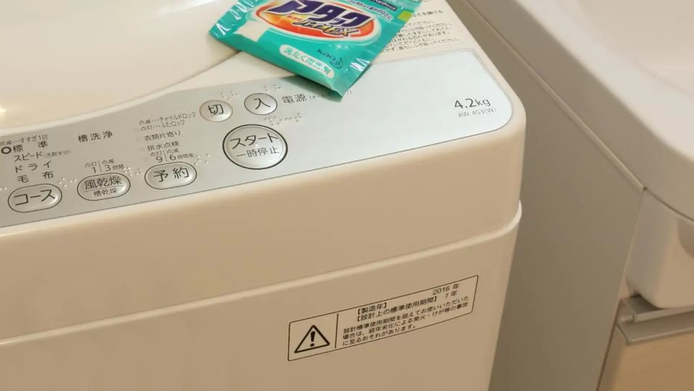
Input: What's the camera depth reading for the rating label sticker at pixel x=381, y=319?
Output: 76.4 centimeters
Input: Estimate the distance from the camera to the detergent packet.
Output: 80.1 centimeters
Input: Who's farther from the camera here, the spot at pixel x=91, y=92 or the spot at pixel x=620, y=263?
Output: the spot at pixel x=620, y=263
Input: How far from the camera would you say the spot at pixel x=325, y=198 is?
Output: 72.9 centimeters
